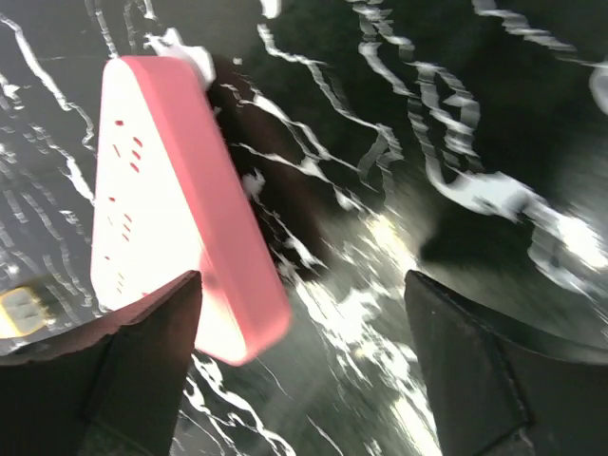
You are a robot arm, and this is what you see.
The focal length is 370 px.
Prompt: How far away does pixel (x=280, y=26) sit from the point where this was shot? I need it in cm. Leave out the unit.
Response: 14.4

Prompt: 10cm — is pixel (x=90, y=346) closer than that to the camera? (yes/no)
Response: yes

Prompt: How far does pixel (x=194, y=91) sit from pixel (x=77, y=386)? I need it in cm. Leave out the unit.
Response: 12.2

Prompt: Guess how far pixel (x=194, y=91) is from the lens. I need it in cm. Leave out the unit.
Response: 15.4

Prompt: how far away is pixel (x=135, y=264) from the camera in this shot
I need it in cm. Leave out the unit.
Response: 18.5

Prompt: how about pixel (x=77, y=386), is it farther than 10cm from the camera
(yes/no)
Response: no

